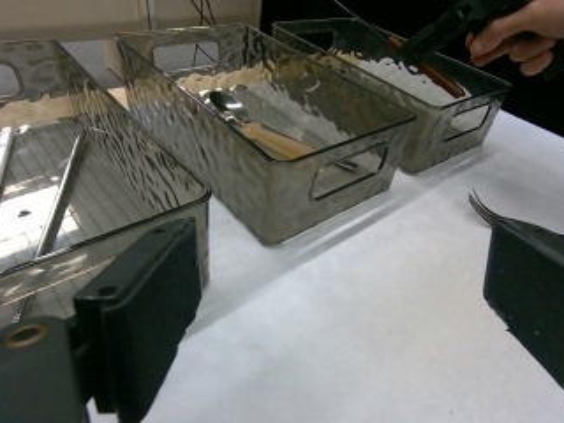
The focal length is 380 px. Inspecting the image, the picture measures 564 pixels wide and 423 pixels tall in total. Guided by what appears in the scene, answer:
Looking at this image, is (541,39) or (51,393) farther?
(541,39)

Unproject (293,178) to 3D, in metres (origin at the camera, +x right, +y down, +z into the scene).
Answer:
(0.008, -0.021, 0.252)

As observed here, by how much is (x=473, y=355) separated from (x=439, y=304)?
0.040 meters

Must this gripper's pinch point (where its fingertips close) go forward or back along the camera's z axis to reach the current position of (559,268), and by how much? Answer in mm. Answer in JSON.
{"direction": "back", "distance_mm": 44}

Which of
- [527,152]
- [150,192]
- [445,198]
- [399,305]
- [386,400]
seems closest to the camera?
[386,400]

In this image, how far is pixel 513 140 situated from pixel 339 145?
33.8 centimetres

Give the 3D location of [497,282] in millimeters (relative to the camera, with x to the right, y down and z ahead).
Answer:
(52, 17, 87)

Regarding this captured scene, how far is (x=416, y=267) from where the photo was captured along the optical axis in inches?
11.28

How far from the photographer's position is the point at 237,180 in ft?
0.936

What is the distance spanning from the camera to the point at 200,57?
1.482 feet

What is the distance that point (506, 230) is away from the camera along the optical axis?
8.3 cm

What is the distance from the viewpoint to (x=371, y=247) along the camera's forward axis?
0.981ft

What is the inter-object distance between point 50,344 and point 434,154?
1.266ft

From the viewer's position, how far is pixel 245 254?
11.08 inches

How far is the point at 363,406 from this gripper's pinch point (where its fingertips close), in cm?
13.7

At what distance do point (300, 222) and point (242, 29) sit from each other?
0.941ft

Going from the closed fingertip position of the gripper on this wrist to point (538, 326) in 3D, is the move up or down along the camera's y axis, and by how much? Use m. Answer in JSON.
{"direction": "down", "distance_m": 0.017}

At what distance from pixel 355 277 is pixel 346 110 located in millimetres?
181

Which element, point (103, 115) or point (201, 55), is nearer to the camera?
point (103, 115)

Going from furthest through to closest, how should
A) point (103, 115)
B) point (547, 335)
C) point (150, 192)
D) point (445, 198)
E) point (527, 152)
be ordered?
point (527, 152) > point (445, 198) > point (103, 115) > point (150, 192) > point (547, 335)

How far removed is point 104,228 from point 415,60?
0.335 meters

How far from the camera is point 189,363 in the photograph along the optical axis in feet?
0.706

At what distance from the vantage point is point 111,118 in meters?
0.297

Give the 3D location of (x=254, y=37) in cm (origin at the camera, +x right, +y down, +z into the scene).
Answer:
(-3.1, -20.7, 45.8)

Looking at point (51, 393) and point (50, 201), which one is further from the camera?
point (50, 201)

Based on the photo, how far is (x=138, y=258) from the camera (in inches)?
3.05

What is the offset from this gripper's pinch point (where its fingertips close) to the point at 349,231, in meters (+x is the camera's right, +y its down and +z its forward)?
(0.037, 0.009, 0.199)
